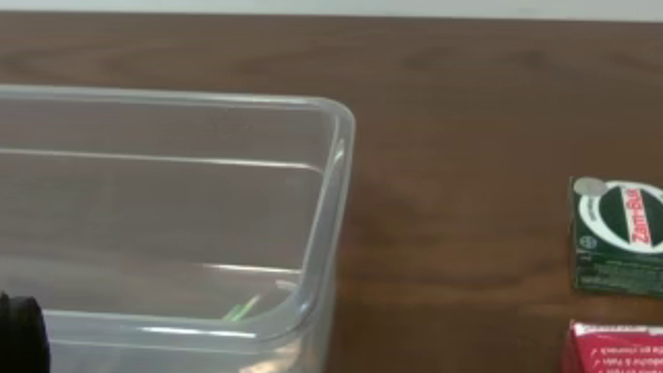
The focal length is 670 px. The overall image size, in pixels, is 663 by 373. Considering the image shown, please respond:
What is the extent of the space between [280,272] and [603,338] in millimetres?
157

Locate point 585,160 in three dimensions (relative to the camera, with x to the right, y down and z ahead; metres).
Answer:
(0.159, -0.016, 0.411)

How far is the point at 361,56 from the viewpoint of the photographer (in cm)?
53.2

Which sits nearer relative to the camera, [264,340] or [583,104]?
[264,340]

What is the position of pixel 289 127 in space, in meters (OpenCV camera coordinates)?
(-0.018, -0.026, 0.295)

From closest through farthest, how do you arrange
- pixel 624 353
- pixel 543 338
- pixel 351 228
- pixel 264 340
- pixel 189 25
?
1. pixel 264 340
2. pixel 624 353
3. pixel 543 338
4. pixel 351 228
5. pixel 189 25

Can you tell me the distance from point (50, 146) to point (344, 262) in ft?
0.499

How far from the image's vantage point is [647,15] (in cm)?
56.4

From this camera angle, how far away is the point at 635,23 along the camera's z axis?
0.566 metres

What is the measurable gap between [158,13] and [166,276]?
0.346 m

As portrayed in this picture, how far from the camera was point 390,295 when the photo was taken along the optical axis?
333 millimetres

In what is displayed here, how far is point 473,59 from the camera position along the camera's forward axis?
1.715 feet

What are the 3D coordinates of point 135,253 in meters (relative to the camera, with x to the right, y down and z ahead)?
(-0.098, 0.033, 0.354)

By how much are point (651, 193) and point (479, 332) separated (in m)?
0.116

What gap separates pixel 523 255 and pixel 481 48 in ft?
0.787

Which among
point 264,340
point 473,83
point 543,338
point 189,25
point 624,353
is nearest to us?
point 264,340

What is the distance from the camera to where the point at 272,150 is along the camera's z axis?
0.998 feet

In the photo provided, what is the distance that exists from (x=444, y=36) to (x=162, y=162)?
320 millimetres

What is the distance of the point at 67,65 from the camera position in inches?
21.30

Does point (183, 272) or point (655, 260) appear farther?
point (183, 272)

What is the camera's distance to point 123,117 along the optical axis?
30.6cm

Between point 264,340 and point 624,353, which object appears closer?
point 264,340

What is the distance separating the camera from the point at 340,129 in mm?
277
